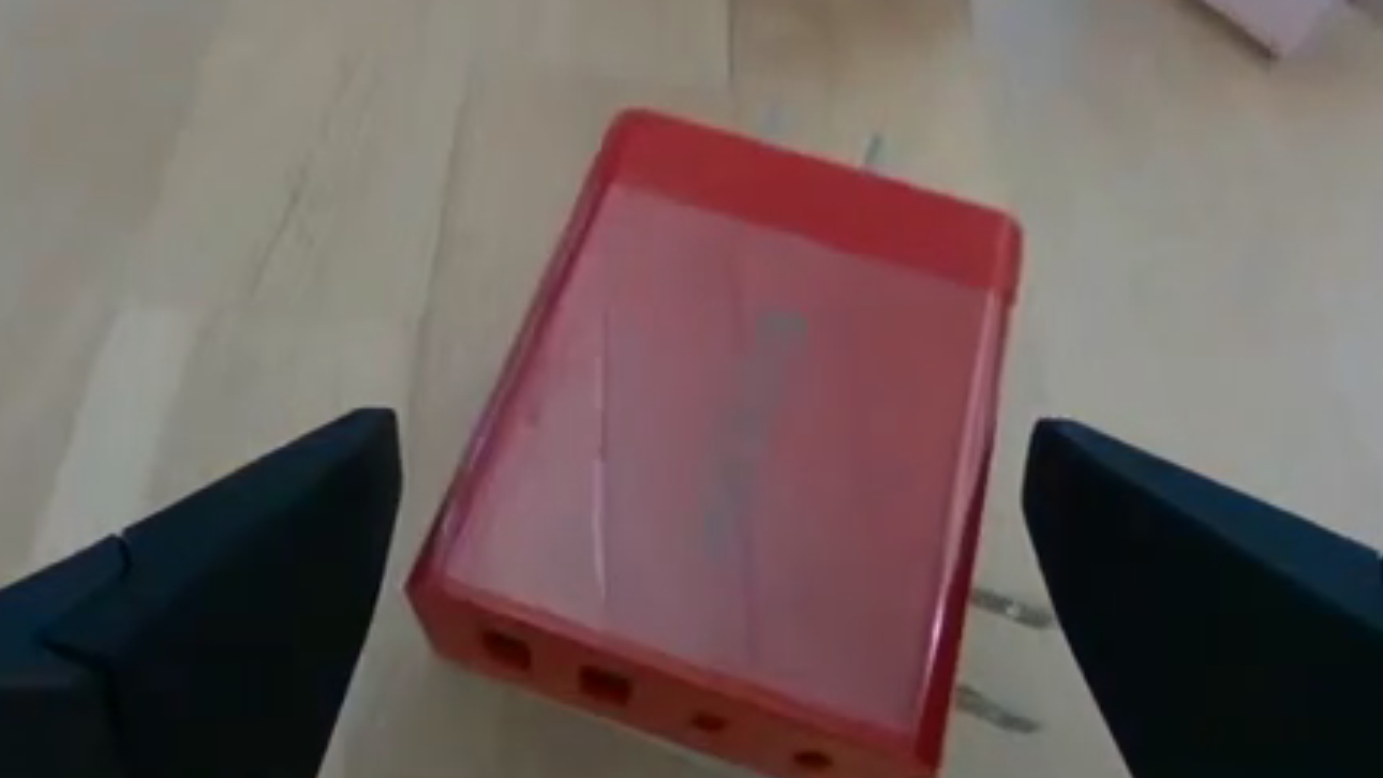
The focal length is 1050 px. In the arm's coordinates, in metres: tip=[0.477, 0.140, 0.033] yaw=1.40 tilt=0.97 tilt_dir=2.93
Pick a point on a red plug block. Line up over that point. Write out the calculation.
Red plug block: at (734, 461)
Going straight down, the gripper lands at: (706, 458)
Gap right in the picture ≈ 0.001 m
Gap up in the picture ≈ -0.009 m
Picture right, in the arm's axes = (cos(yaw), sin(yaw)) = (cos(1.40), sin(1.40)) = (0.170, 0.985)
Picture up, in the arm's axes = (-sin(yaw), cos(yaw)) = (-0.985, 0.170)
Move = gap right * picture right + gap up * picture up = 0.001 * (0.170, 0.985) + (-0.009) * (-0.985, 0.170) = (0.009, -0.001) m
New position = tip + move = (0.477, 0.140) + (0.009, -0.001) = (0.486, 0.139) m
Length of the move = sqrt(0.009^2 + (-0.001)^2) = 0.009 m
Lined up before moving (within 0.02 m)? 0.009 < 0.02, so yes
